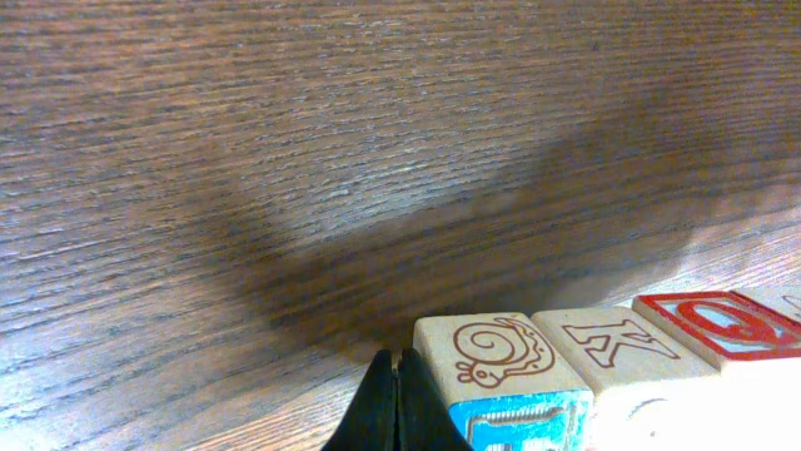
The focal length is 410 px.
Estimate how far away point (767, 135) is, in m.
0.15
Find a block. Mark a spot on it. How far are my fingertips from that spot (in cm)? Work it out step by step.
Where the fingertips would meet: pixel (397, 370), depth: about 9.5 cm
Block: pixel (516, 393), depth: about 7.6 cm
Forward = object depth - fingertip depth = 7.6 - 9.5 = -1.9 cm
Right of the fingertips: about 2.3 cm
Down from the fingertips: about -0.2 cm
Distance = sqrt(forward^2 + right^2 + down^2) = sqrt((-1.9)^2 + 2.3^2 + (-0.2)^2) = 3.0 cm
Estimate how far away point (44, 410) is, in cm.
7.4
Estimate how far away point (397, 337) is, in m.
0.10
